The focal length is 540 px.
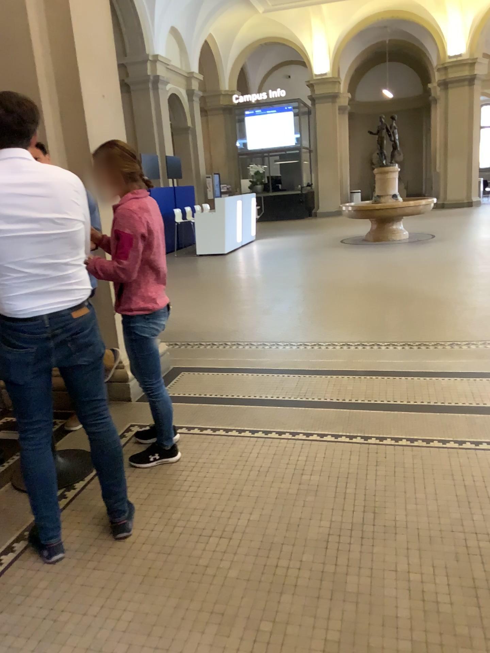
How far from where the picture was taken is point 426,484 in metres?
2.52

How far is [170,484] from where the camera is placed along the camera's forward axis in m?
2.68

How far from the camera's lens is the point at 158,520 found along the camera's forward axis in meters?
2.40

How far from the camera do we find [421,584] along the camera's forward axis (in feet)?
6.29

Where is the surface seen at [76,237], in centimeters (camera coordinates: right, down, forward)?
(-63, -33, 203)

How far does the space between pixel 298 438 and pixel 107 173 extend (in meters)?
1.74

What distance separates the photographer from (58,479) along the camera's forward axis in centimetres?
277

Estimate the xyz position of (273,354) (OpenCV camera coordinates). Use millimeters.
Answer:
(225, 249, 4504)

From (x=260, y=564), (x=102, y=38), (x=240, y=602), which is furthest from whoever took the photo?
(x=102, y=38)

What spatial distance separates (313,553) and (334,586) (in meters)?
0.19

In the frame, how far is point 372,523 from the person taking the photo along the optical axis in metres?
2.28

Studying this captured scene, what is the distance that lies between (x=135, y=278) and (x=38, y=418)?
0.79m

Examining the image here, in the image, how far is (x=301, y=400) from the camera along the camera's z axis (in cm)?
360

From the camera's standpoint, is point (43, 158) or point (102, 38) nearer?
point (43, 158)

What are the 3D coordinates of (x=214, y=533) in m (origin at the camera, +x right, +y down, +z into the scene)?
(-0.13, 0.88, 2.29)

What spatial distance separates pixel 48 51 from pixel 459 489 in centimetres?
334

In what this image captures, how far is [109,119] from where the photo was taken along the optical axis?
353 cm

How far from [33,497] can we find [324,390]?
2095 mm

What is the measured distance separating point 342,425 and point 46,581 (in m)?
1.76

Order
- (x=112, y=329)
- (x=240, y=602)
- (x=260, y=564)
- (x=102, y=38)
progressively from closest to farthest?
(x=240, y=602) < (x=260, y=564) < (x=102, y=38) < (x=112, y=329)

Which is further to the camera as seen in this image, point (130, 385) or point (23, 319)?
point (130, 385)

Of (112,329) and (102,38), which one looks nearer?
(102,38)

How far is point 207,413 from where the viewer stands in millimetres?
3502
